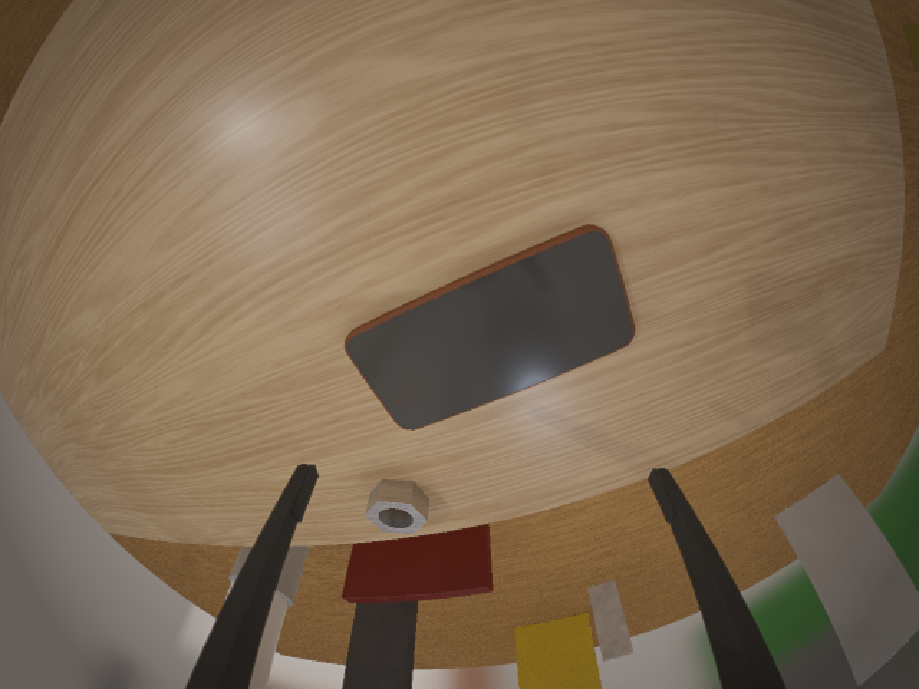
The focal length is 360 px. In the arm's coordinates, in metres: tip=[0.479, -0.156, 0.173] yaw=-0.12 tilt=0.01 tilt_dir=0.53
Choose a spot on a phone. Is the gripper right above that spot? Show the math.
Phone: pixel (497, 330)
Going straight down, the gripper lands at: (478, 342)
Offset right in the picture ≈ 0.009 m
Offset up in the picture ≈ 0.007 m
Picture right, in the arm's axes = (cos(yaw), sin(yaw)) = (cos(-0.12), sin(-0.12)) = (0.993, -0.120)
Picture up, in the arm's axes = (-sin(yaw), cos(yaw)) = (0.120, 0.993)
Move = offset right × picture right + offset up × picture up = 0.009 × (0.993, -0.120) + 0.007 × (0.120, 0.993) = (0.010, 0.006) m
Target = tip + move = (0.479, -0.156) + (0.010, 0.006) = (0.489, -0.150) m
Distance to move = √(0.010² + 0.006²) = 0.012 m
Lined up (within 0.02 m)? 0.012 < 0.02, so yes
